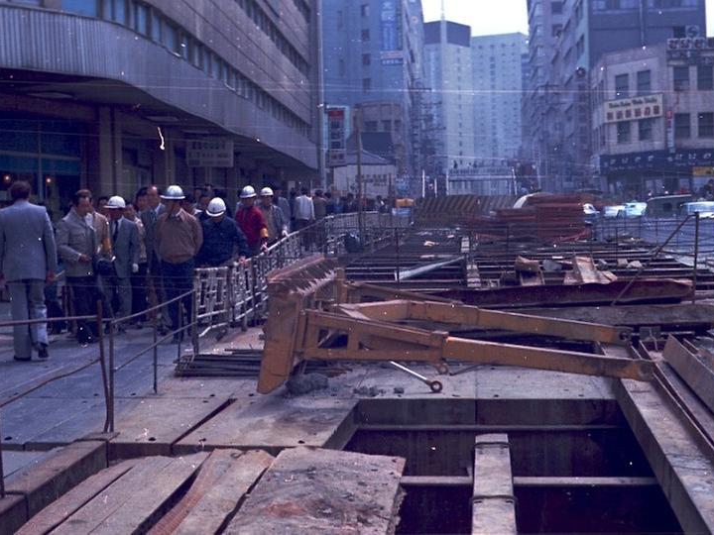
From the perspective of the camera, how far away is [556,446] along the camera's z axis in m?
8.27

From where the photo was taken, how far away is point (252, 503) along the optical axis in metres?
5.78

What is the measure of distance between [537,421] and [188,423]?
105 inches

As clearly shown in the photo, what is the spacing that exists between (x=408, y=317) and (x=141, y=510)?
3.52 m

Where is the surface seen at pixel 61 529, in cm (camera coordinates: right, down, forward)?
(-152, 135, 551)

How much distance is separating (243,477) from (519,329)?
3168 mm

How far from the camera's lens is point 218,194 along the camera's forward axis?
16.5m

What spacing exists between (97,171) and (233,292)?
457 inches

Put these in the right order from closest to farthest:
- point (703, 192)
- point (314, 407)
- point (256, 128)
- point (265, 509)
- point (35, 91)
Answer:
1. point (265, 509)
2. point (314, 407)
3. point (35, 91)
4. point (256, 128)
5. point (703, 192)

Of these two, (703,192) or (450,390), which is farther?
(703,192)

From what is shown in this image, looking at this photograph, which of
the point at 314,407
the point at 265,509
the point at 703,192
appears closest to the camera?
the point at 265,509

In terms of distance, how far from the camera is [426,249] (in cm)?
2278

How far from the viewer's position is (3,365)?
34.7 ft

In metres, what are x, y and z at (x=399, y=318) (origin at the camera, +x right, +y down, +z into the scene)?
(0.34, 0.41, 8.70)

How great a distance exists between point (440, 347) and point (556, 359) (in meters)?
0.84

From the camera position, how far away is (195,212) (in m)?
13.9

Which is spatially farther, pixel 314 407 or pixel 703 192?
pixel 703 192

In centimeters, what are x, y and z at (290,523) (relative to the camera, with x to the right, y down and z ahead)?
(-34, 130, 545)

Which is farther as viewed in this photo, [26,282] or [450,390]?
[26,282]

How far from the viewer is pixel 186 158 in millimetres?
31518

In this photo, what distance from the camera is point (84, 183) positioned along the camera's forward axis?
22963 millimetres

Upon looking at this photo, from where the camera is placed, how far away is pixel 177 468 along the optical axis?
21.6 ft

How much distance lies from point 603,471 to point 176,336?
552cm
